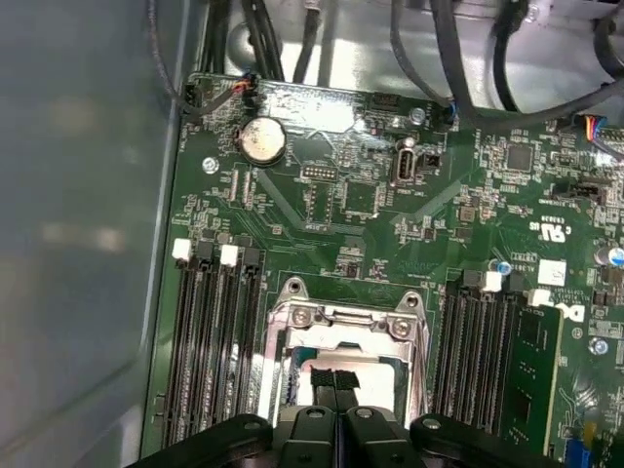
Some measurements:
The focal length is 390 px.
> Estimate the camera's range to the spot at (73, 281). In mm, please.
117 millimeters
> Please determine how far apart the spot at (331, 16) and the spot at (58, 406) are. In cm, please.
20.7 centimeters
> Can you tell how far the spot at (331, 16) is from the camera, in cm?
20.0 centimeters
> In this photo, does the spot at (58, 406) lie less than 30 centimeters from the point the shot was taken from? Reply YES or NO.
YES
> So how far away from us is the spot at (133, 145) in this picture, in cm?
14.5 centimeters
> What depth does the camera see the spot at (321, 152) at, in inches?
7.3 inches
